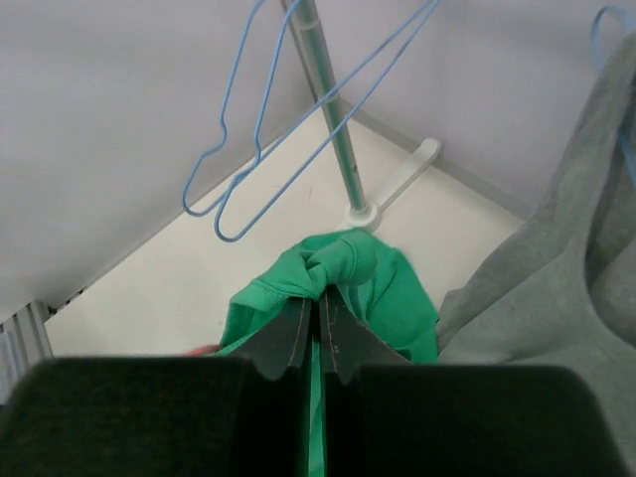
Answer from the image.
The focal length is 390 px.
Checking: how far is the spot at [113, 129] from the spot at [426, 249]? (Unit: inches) approximately 22 in
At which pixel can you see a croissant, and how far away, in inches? This image doesn't seem to have a croissant in it.
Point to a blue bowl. I don't see any blue bowl in this image.
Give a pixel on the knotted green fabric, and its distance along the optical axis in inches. [350, 260], 5 in
